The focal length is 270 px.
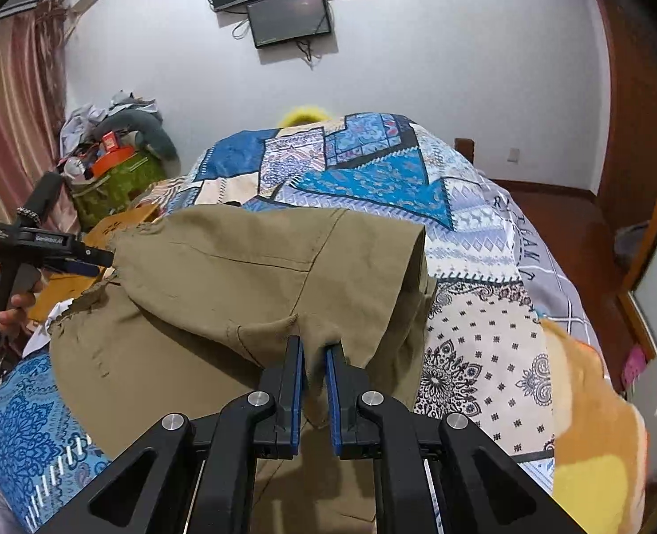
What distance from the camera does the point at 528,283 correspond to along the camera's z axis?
292 mm

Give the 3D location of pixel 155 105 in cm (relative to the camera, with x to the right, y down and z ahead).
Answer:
(-107.3, -104.8, 126.1)

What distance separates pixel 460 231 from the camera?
384 mm

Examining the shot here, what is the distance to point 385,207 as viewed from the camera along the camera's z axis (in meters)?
0.387

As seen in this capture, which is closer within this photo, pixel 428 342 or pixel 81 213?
pixel 428 342

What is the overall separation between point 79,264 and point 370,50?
1.503 metres

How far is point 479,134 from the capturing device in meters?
1.315

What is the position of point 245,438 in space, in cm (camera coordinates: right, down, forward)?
(-2.0, 4.3, 5.7)

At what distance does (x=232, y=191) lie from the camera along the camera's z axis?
652 mm

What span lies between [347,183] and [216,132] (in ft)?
4.615

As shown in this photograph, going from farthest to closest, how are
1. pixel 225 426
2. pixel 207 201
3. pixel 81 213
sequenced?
pixel 81 213, pixel 207 201, pixel 225 426

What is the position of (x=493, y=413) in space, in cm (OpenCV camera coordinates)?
(14.3, 12.1, 17.7)

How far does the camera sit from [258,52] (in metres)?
1.109

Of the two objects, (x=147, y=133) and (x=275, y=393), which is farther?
(x=147, y=133)

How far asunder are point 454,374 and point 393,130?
563 mm

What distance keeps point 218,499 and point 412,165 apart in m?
0.575

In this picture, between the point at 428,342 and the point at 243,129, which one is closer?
the point at 428,342

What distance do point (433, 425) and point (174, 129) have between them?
6.289 feet

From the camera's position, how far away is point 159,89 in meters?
1.208

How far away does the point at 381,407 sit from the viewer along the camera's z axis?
0.230 feet

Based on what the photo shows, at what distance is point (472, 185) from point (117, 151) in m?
1.718

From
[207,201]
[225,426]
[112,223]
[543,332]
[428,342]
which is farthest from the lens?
[112,223]

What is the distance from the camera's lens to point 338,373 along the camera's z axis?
0.291 ft
